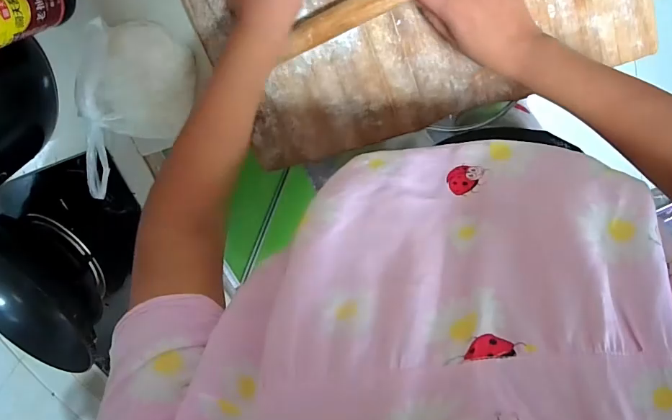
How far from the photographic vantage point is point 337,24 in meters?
0.381

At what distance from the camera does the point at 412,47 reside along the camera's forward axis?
413mm

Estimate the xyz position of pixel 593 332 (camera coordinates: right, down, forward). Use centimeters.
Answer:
(12.9, 7.0, 19.3)

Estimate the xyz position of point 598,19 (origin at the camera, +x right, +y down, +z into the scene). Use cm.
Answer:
(28.0, -18.3, 37.2)

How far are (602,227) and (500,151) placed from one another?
0.392 ft

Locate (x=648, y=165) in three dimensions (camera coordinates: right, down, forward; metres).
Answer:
(0.245, -0.020, 0.283)

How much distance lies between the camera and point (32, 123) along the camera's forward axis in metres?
0.479

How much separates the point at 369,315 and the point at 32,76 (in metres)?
0.511

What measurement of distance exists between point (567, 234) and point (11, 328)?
2.698 ft

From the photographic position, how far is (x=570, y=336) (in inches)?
7.82

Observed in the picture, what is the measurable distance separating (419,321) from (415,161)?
139 millimetres

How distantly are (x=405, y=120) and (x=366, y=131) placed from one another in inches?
1.74

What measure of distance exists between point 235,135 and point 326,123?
0.140 meters

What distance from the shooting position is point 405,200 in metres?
0.306

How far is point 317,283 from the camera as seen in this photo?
0.818ft

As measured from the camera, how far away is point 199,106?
35.2 centimetres

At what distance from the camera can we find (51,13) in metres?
0.387

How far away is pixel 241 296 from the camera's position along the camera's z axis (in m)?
0.286
